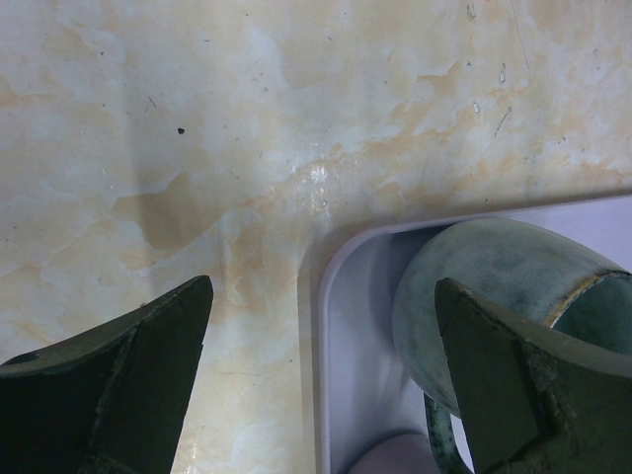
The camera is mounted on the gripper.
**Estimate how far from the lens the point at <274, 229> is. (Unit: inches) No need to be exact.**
7 inches.

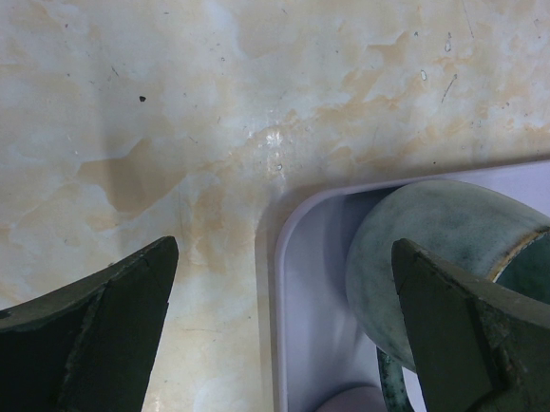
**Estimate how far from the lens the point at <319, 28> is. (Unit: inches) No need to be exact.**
7 inches.

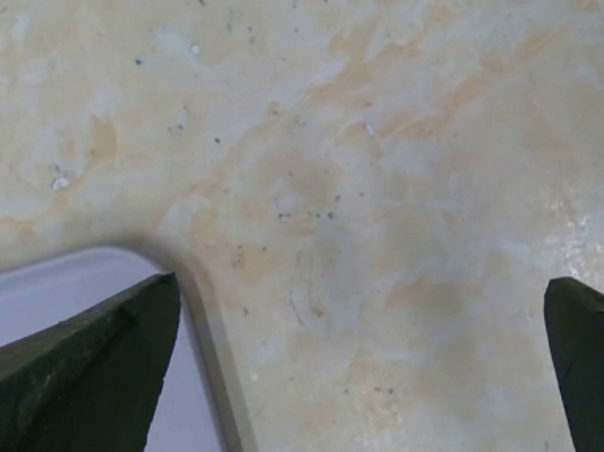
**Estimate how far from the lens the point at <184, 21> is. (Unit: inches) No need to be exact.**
11 inches.

